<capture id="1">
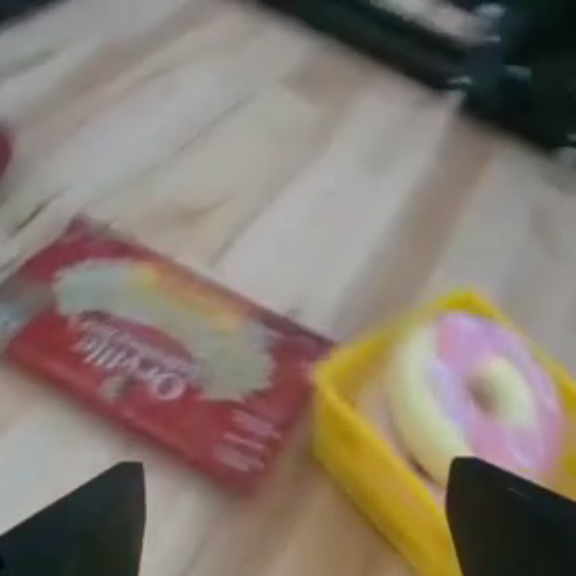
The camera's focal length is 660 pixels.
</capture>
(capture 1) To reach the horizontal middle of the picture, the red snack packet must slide right.
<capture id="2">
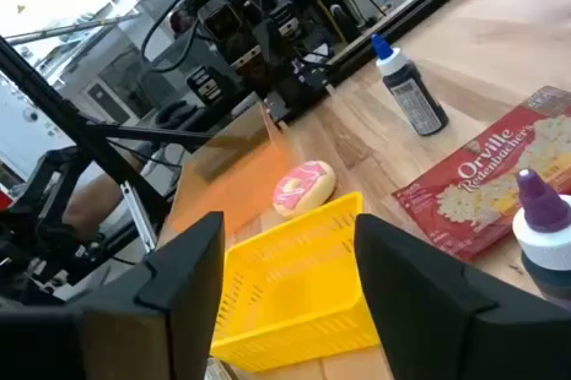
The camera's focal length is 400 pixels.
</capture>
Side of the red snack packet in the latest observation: right.
